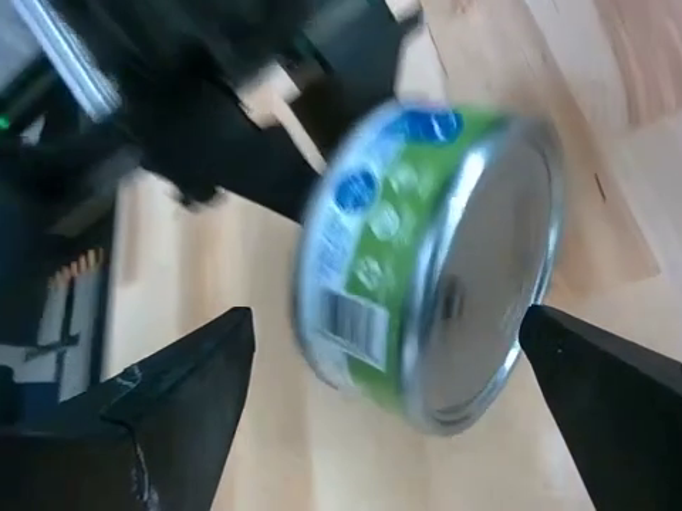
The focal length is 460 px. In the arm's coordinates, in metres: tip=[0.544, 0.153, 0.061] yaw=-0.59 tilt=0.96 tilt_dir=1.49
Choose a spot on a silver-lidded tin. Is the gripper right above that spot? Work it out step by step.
Silver-lidded tin: at (435, 213)
Where the gripper would land: (403, 330)
Gap right in the picture ≈ 0.021 m
Gap up in the picture ≈ 0.014 m
Picture right, in the arm's axes = (cos(yaw), sin(yaw)) = (cos(-0.59), sin(-0.59)) = (0.831, -0.556)
Picture up, in the arm's axes = (-sin(yaw), cos(yaw)) = (0.556, 0.831)
Move = gap right × picture right + gap up × picture up = 0.021 × (0.831, -0.556) + 0.014 × (0.556, 0.831) = (0.025, 0.000) m
Goal = tip + move = (0.544, 0.153) + (0.025, 0.000) = (0.569, 0.153) m
Length of the move = √(0.025² + 0.000²) = 0.025 m
Lined up (within 0.02 m)? 0.025 ≥ 0.02, so no
